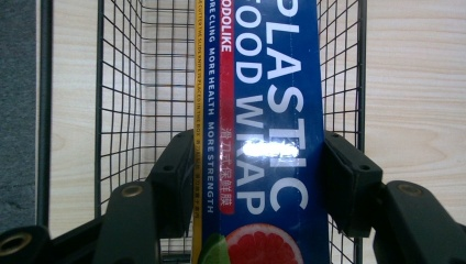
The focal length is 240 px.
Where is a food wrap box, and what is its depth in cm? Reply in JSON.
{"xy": [261, 223], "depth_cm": 7.8}
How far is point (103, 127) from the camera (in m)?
0.199
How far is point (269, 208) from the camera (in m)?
0.080
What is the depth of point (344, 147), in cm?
8.5
